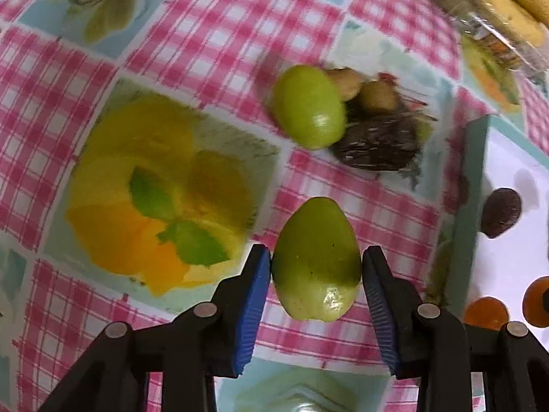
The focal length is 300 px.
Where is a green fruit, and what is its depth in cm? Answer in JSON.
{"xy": [317, 269], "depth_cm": 10.4}
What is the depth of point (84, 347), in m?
0.11
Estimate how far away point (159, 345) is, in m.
0.06
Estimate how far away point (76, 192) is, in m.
0.13
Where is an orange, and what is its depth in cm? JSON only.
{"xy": [534, 312], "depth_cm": 13.1}
